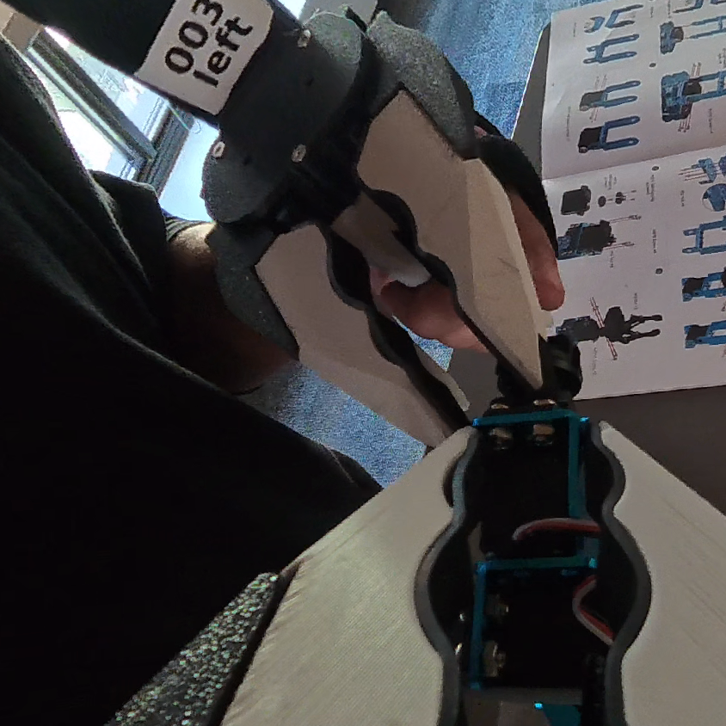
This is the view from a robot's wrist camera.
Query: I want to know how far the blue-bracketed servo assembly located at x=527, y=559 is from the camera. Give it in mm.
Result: The z-distance from the camera to the blue-bracketed servo assembly located at x=527, y=559 is 132 mm.
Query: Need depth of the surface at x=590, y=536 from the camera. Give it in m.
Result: From the lens, the surface at x=590, y=536 is about 0.130 m away.
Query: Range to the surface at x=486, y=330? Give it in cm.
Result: The camera is separated from the surface at x=486, y=330 by 15.9 cm.
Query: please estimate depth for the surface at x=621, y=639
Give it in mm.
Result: In this image, the depth of the surface at x=621, y=639 is roughly 82 mm.
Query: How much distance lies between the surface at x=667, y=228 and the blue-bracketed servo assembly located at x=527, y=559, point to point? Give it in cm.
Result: The blue-bracketed servo assembly located at x=527, y=559 lies at a distance from the surface at x=667, y=228 of about 45.4 cm.
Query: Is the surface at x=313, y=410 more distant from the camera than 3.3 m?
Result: No.
